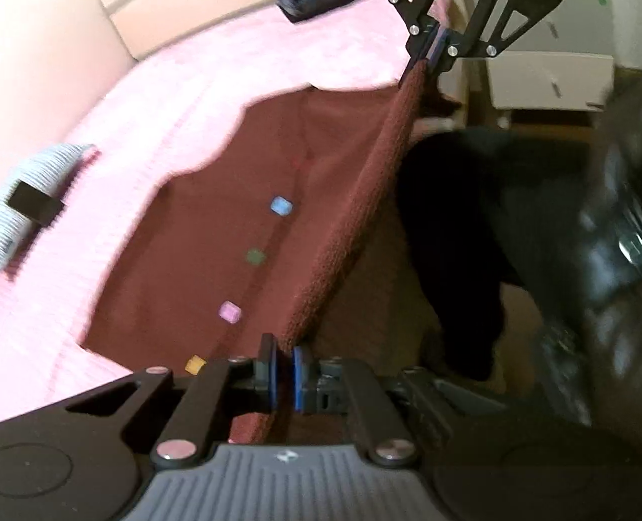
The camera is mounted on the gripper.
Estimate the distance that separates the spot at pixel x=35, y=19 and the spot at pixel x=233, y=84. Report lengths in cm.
around 134.5 cm
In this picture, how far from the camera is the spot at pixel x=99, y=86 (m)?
around 1.422 m
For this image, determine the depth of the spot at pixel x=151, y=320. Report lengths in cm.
around 41.5 cm
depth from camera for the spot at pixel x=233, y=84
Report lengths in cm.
around 72.7 cm
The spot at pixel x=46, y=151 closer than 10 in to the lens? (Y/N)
N
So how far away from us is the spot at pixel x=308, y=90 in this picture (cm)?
around 55.4 cm
